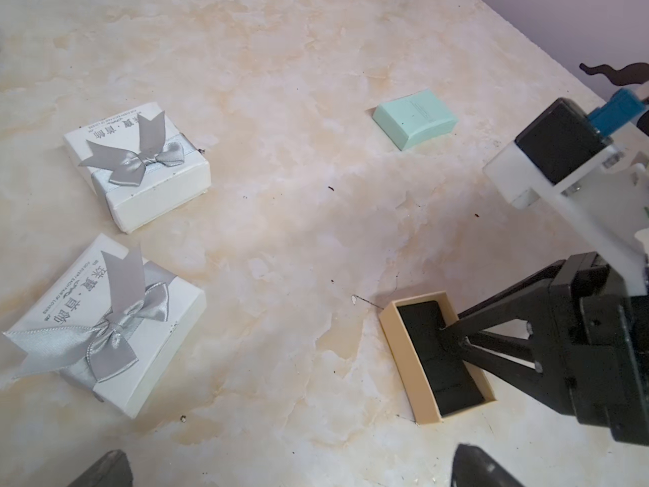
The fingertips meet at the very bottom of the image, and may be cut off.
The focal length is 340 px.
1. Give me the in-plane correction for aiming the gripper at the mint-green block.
13.0 cm right and 6.7 cm up
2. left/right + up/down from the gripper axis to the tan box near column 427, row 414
9.2 cm right and 8.9 cm down
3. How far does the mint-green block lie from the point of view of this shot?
Approx. 35.3 cm
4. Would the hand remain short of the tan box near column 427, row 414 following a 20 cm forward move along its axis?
No
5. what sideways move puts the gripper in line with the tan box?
9.2 cm right
